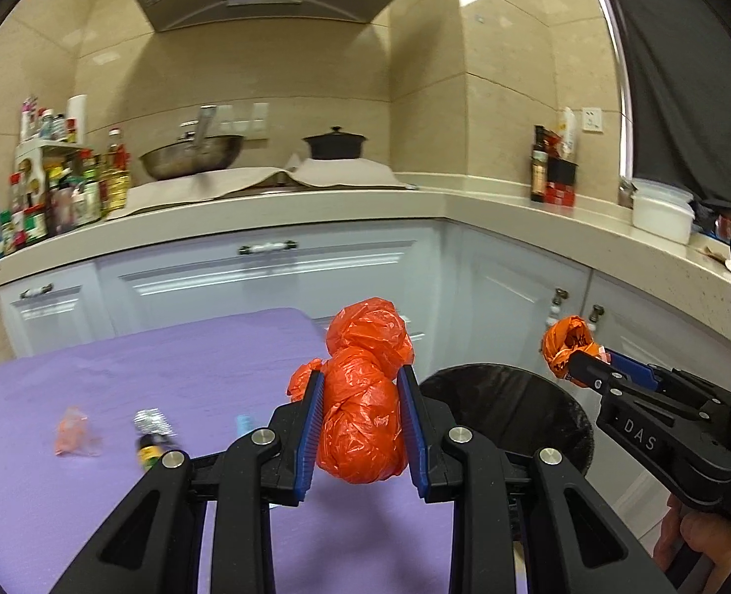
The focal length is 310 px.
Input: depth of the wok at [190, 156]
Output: The wok at [190, 156] sits about 59.6 cm away.
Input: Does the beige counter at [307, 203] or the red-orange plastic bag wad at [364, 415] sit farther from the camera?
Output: The beige counter, it's more distant.
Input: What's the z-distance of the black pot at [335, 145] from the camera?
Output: Looks like 78.8 cm.
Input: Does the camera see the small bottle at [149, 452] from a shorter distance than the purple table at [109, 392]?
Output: yes
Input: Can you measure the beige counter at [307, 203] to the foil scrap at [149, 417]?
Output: I'd say 46.1 cm.
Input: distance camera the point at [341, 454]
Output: About 9.3 cm from the camera.
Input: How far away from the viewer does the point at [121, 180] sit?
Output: Around 63.4 cm.
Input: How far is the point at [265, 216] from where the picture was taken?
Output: That's 54.2 cm.
